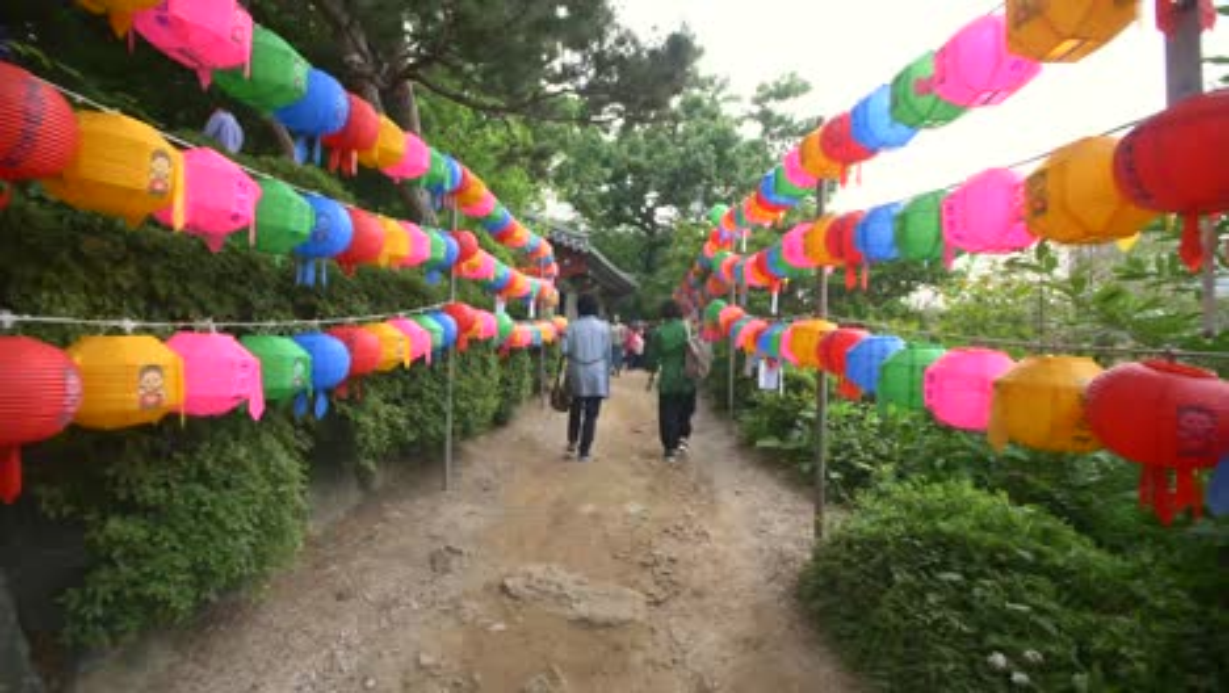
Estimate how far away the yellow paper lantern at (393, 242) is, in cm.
465.6
